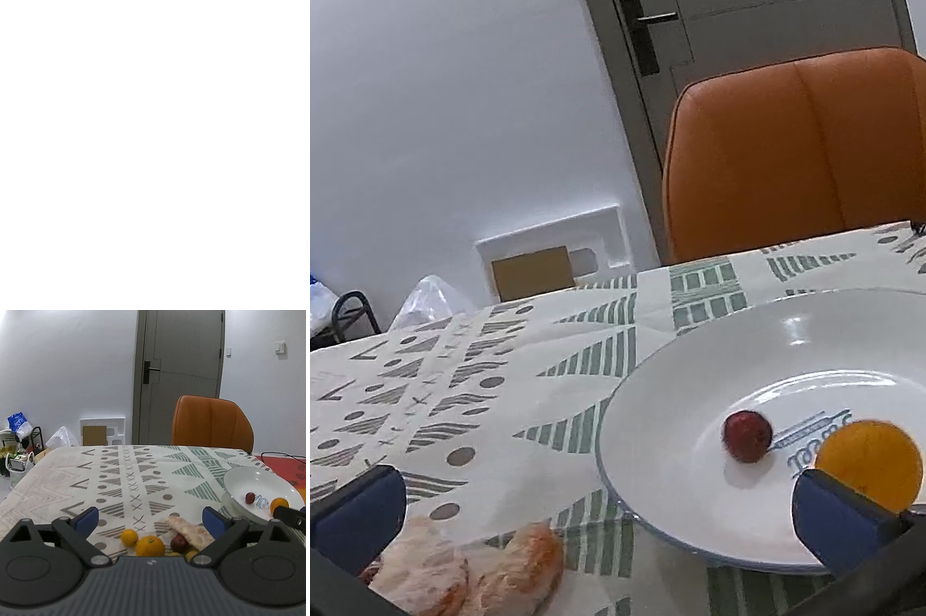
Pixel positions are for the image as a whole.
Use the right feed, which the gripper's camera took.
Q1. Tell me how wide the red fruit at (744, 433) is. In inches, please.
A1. 1.0

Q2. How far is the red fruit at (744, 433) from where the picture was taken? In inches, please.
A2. 10.6

